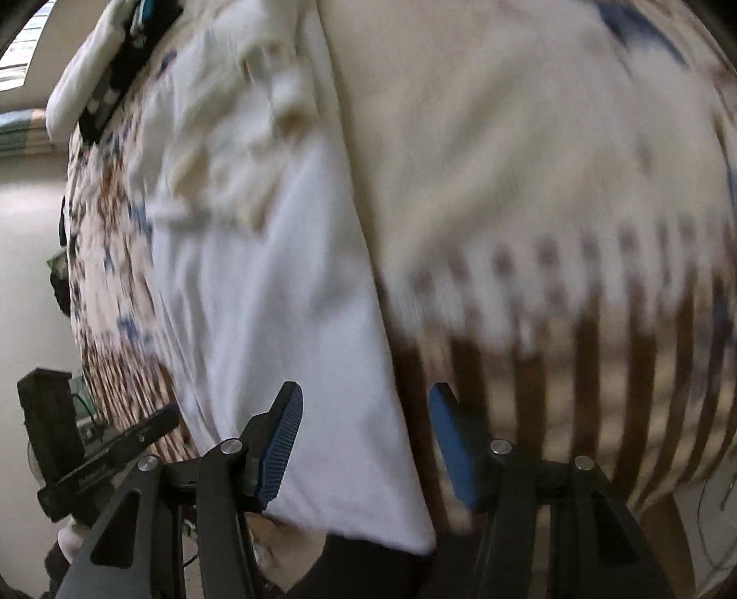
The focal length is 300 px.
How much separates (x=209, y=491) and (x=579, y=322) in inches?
6.26

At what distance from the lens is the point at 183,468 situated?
0.215 ft

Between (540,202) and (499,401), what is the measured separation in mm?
103

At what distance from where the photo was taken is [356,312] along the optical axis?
0.16 m

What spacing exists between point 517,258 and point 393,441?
0.12m

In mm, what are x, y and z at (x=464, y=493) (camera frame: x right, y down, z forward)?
(27, 53, 67)

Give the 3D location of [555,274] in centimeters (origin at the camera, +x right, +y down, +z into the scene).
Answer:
(8.8, -1.3, 12.0)

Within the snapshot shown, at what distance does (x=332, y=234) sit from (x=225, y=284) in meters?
0.10

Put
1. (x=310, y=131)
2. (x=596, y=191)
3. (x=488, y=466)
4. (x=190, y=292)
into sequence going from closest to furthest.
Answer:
(x=488, y=466) → (x=596, y=191) → (x=310, y=131) → (x=190, y=292)

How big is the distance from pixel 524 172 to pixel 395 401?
0.14 metres

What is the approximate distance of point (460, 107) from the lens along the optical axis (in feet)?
0.39

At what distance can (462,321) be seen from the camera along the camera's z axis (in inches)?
5.71

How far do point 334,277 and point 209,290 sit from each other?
0.367 feet

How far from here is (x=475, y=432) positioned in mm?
84

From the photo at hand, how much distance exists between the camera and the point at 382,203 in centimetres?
14.9

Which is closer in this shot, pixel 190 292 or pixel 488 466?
pixel 488 466

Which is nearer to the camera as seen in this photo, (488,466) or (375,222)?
(488,466)

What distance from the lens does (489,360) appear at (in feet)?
0.47

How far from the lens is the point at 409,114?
13.2 cm

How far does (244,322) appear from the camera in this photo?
187 millimetres

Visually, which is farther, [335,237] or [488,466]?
[335,237]

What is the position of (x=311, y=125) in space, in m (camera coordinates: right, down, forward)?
(-0.032, -0.099, 0.148)

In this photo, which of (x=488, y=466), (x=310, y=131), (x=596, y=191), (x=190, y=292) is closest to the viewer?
(x=488, y=466)
